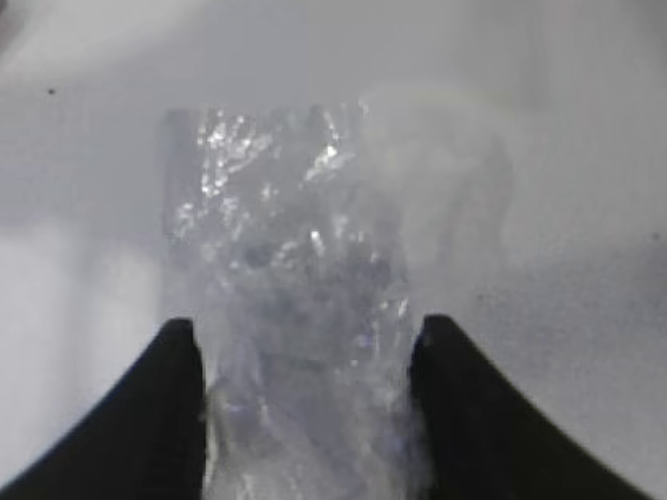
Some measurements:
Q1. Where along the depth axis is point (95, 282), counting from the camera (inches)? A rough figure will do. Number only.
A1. 5

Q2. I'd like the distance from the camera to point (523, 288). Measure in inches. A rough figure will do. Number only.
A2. 5

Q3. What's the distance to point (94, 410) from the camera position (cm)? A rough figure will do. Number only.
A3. 9

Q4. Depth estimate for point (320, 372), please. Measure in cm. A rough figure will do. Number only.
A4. 12

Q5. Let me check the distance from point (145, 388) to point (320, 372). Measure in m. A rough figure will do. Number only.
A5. 0.03

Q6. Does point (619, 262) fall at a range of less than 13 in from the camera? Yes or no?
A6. Yes.

